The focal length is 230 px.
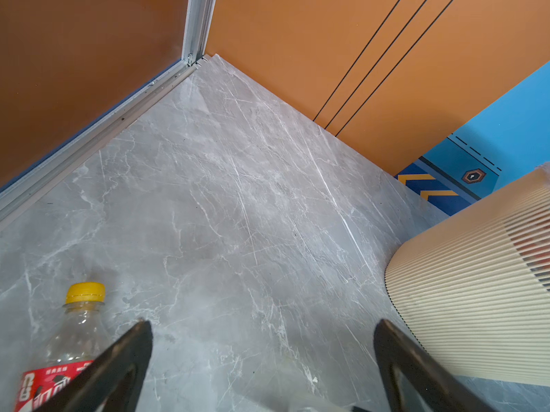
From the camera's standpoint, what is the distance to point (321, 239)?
1.397 ft

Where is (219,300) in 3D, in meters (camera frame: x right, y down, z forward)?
(-0.073, 0.115, 0.297)

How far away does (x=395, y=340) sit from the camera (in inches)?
3.43

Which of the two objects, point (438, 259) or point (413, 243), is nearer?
point (438, 259)

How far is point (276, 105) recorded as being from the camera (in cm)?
56.4

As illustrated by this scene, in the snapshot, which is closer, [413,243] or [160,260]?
[160,260]

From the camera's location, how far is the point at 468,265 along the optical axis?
1.078 feet

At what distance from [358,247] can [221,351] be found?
11.98 inches

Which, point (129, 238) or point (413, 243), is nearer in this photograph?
point (129, 238)

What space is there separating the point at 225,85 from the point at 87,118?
0.896 feet

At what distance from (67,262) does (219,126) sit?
0.309 m

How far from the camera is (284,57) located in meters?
0.530

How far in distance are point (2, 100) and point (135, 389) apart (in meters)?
0.333

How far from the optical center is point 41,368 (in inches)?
6.43

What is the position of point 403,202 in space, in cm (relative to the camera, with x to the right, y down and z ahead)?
(33.2, -1.0, 61.6)

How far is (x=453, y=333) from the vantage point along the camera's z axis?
364mm

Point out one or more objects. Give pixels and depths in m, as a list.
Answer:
- red-labelled bottle (74, 342): 0.189 m

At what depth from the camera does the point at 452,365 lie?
0.391 metres
